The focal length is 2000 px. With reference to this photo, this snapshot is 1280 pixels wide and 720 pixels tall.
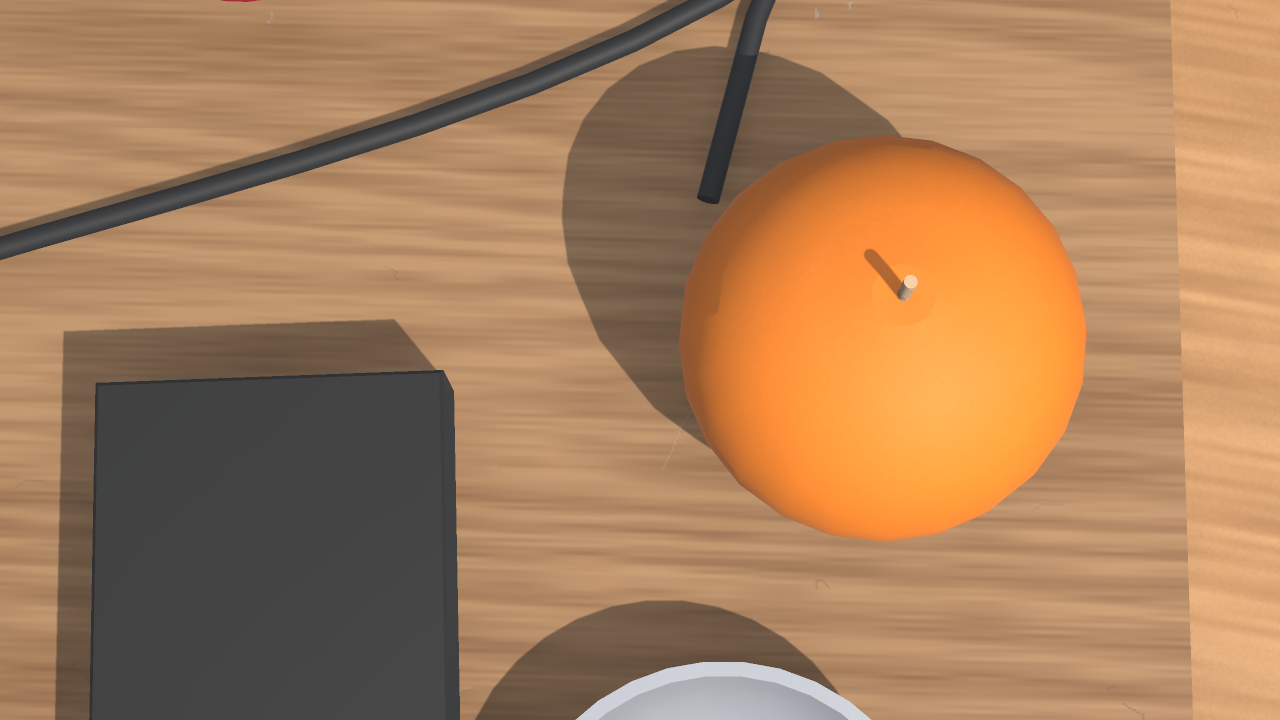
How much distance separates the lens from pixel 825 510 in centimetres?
38.9

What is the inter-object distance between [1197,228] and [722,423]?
0.134 meters

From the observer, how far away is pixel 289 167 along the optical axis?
1.479 feet

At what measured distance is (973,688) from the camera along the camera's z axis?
0.432 m

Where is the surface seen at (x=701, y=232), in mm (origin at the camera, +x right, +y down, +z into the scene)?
(14, -29, 452)

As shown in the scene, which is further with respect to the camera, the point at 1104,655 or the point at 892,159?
the point at 1104,655

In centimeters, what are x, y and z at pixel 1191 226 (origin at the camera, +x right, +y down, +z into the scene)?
(12.5, -3.0, 45.3)

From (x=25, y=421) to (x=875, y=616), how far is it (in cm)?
19.3

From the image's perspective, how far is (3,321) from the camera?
449 mm

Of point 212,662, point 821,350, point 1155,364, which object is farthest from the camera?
point 1155,364

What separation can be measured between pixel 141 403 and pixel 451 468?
0.067 metres

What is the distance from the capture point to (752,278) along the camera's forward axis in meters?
0.381

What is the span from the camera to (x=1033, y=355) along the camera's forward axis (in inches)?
14.84

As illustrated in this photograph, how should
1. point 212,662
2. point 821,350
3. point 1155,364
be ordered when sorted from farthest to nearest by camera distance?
1. point 1155,364
2. point 212,662
3. point 821,350

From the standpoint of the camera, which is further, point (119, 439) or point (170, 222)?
point (170, 222)

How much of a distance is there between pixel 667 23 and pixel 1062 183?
97 mm

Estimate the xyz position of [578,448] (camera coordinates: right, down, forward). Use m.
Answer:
(-0.014, 0.020, 0.442)

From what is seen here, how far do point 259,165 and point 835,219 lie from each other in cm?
14.4

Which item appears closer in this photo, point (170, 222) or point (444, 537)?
point (444, 537)

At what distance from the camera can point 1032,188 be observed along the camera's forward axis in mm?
454

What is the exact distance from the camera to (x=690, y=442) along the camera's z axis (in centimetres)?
44.3

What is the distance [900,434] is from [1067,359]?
0.126 feet

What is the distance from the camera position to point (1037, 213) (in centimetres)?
39.4
